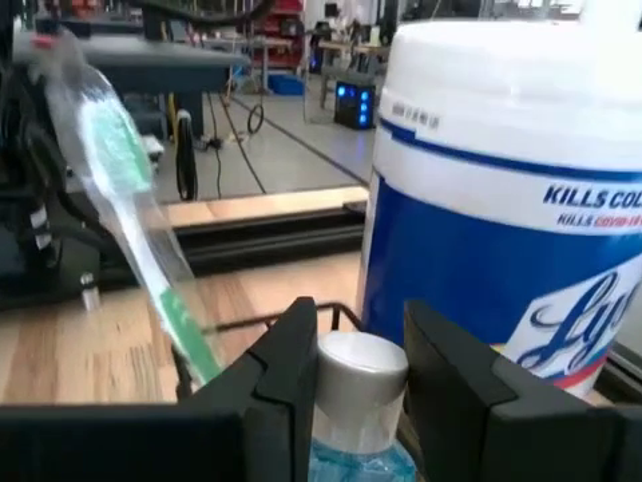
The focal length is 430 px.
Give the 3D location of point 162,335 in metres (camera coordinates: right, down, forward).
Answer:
(-0.117, 0.069, 0.317)

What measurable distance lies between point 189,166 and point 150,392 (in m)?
1.06

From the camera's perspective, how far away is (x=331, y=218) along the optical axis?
1.657 feet

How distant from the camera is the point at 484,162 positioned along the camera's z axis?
129 millimetres

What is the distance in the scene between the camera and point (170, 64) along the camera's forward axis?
77.1 centimetres

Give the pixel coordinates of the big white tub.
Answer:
(532,201)

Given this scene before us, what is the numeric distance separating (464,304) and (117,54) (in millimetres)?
790

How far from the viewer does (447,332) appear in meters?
0.08

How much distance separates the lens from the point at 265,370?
0.07m

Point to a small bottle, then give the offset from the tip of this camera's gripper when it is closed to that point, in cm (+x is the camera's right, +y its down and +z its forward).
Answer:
(359, 454), offset (-0.1, 2.7, -1.7)

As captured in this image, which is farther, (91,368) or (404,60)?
(91,368)

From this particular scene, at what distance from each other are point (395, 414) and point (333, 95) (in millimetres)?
5638

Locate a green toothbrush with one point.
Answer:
(123, 174)

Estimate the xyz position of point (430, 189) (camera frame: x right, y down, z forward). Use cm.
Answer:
(3.6, -1.7, 14.2)

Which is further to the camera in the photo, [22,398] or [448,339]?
[22,398]

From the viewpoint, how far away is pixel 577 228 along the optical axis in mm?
128

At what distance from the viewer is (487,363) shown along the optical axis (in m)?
0.07

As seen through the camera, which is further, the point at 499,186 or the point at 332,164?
the point at 332,164

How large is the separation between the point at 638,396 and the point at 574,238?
0.723ft

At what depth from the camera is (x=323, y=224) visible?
50.1cm
